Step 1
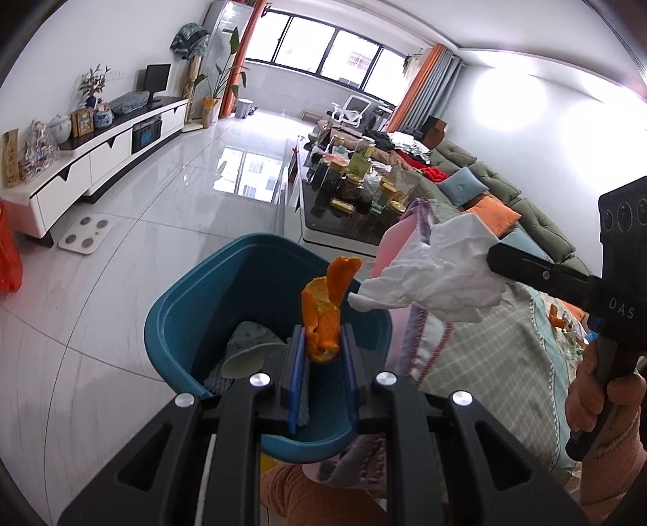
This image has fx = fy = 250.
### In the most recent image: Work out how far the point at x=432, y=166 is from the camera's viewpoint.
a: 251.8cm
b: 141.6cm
a: 251.8cm

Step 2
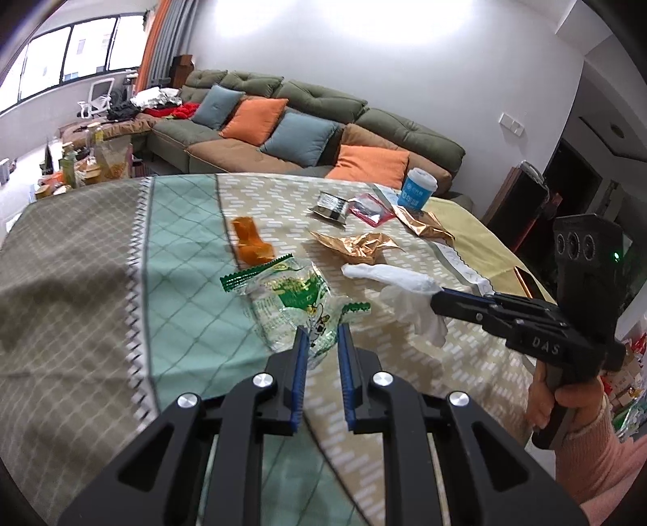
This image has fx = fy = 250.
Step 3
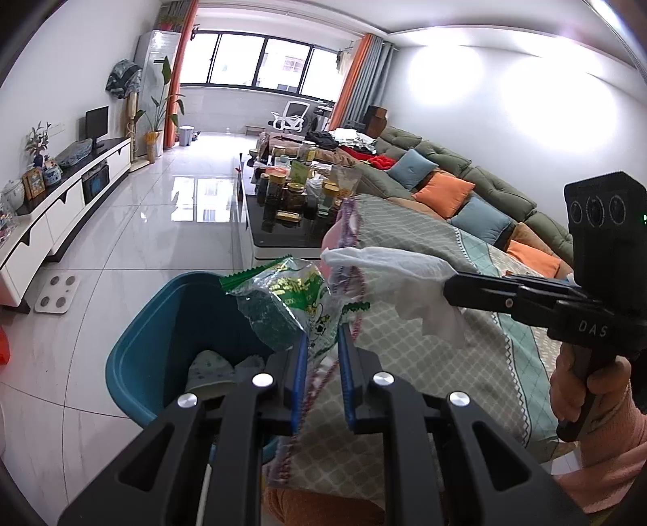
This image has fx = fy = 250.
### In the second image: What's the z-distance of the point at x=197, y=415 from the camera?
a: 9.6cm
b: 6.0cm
b: 6.0cm

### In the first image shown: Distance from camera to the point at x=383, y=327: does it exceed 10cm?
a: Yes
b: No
a: Yes

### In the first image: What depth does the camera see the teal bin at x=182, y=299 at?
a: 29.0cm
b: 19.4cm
b: 19.4cm

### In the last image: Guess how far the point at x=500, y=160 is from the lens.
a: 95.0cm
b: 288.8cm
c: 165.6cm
c: 165.6cm

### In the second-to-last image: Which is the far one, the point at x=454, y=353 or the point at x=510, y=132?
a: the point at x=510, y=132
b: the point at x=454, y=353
a: the point at x=510, y=132

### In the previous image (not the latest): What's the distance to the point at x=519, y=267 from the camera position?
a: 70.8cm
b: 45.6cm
b: 45.6cm

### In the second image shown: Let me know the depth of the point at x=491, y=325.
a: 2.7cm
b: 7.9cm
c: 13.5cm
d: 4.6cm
c: 13.5cm

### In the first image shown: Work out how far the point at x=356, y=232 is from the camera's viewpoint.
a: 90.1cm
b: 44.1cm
a: 90.1cm

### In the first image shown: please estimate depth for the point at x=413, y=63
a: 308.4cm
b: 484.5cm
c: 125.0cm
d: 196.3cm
a: 308.4cm

